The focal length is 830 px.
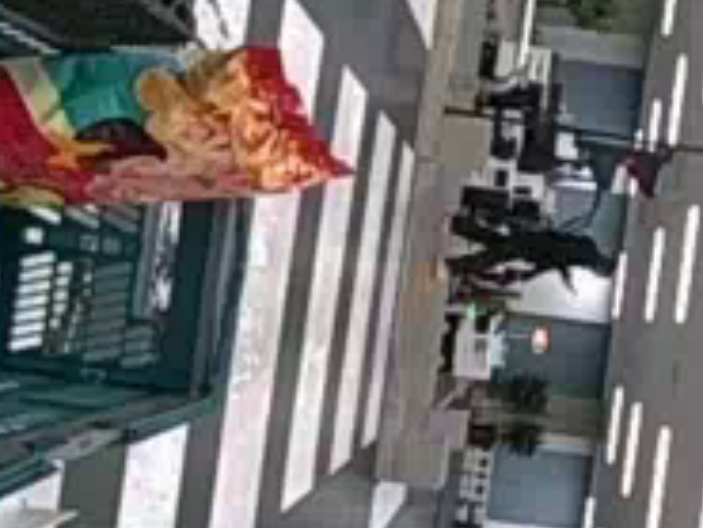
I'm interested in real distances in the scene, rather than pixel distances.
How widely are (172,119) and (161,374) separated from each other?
23.6cm

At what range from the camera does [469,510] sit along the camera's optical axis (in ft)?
50.029

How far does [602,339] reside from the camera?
1467.3cm

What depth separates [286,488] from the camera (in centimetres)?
419.9

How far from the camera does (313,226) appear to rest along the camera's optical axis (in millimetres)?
4047

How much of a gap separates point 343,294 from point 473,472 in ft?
37.397

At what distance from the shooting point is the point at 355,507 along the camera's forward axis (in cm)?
593.9

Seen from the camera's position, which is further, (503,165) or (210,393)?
(503,165)

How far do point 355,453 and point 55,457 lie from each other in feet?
17.855

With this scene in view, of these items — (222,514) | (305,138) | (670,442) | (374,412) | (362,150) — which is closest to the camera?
(305,138)

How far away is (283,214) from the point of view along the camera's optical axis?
3610 mm

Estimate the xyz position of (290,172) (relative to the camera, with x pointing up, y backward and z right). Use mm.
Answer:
(49, -455, -30)

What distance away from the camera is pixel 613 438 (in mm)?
12199

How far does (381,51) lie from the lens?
16.307 ft

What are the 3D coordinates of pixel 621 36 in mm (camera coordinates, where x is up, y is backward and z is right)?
(4076, -14152, 4785)

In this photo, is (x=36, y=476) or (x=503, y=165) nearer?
(x=36, y=476)

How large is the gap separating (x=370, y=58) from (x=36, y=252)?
4.305 metres

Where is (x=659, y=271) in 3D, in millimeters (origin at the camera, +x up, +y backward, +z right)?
(-91, -10155, 3967)

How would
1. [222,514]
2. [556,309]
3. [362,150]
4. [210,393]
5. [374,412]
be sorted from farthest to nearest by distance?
[556,309] → [374,412] → [362,150] → [222,514] → [210,393]

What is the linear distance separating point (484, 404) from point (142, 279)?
15060 millimetres

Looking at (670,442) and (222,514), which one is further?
(670,442)

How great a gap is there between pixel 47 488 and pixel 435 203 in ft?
17.271

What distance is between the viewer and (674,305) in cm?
878.8
